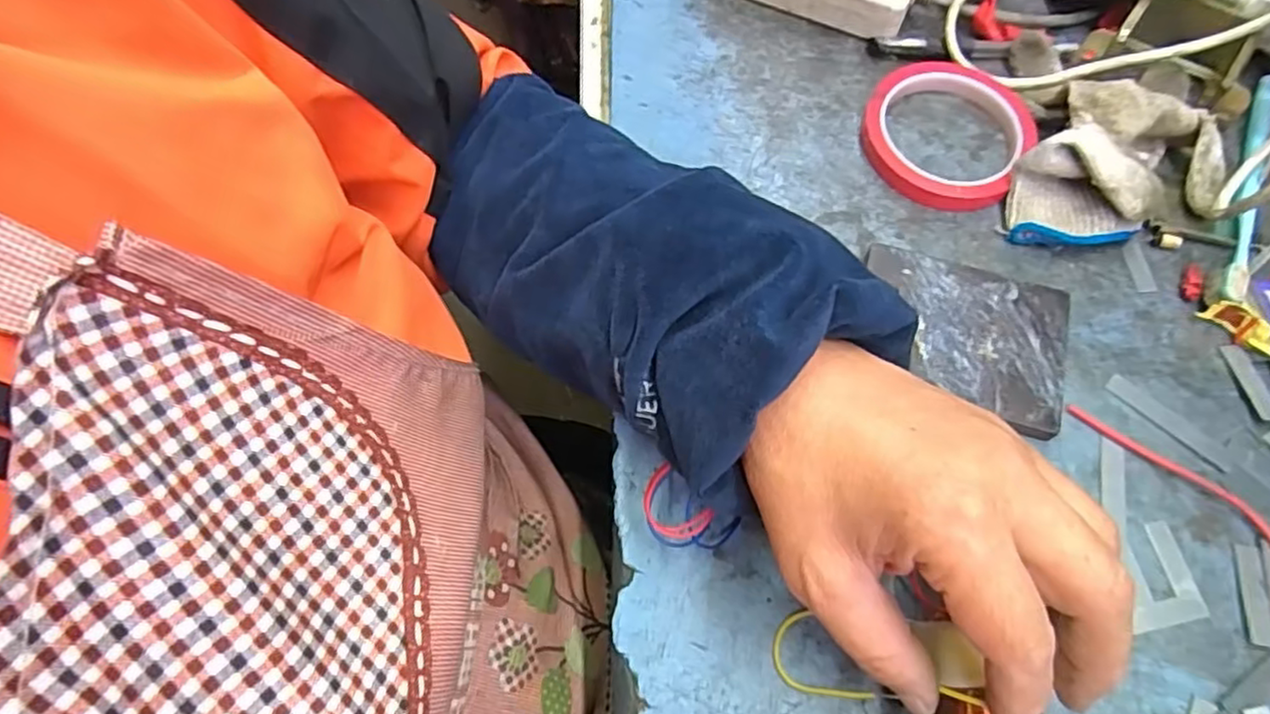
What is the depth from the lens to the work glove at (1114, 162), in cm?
37.6
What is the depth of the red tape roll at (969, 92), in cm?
39.7
